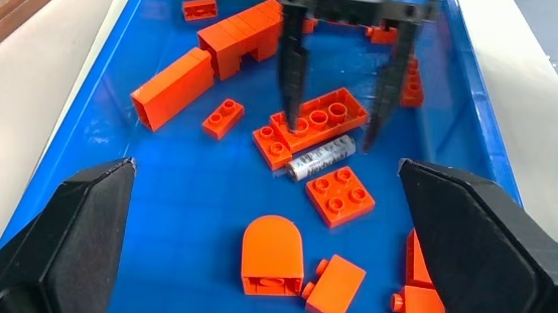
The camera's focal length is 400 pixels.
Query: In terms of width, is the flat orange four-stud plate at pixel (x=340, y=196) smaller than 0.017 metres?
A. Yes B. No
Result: B. No
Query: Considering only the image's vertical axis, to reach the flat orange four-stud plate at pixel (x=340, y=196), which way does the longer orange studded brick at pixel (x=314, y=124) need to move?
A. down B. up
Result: A. down
